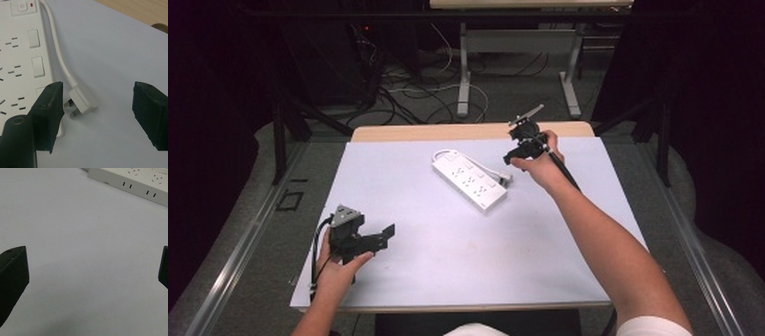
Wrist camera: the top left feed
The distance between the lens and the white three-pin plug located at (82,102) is 18.0 centimetres.
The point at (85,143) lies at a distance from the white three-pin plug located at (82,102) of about 5.8 centimetres.
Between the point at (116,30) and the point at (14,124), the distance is 22.5 centimetres.
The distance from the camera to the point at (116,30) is 24.7 centimetres.
